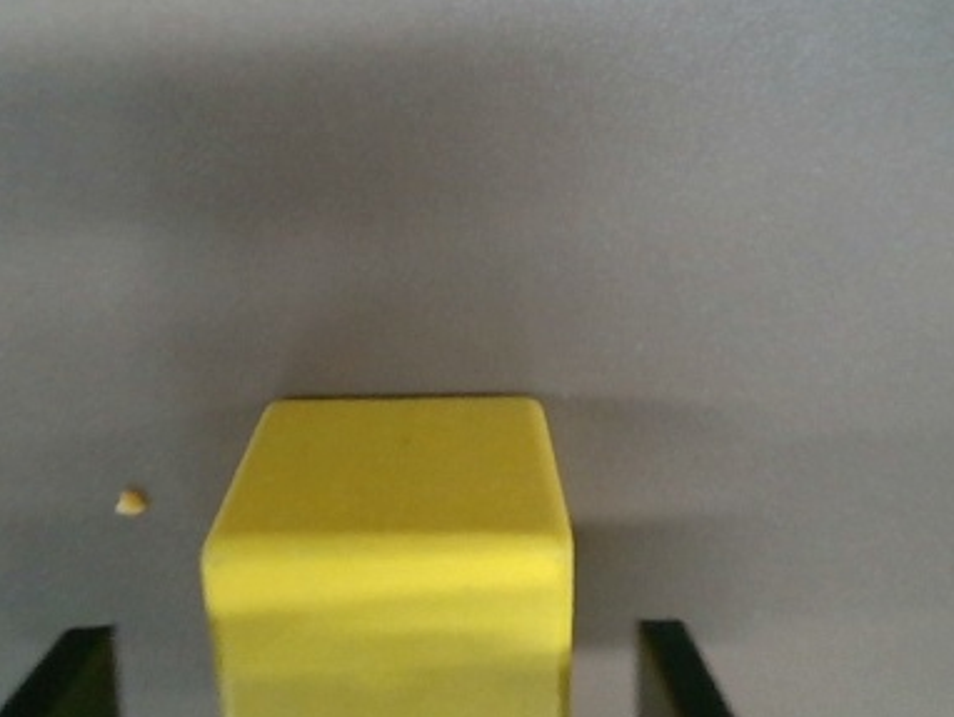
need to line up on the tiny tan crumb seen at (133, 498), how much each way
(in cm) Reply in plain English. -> 4.8cm left and 1.9cm up to line up with the tiny tan crumb seen at (133, 498).
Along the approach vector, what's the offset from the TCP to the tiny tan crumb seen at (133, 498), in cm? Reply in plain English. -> It's 2.3cm.
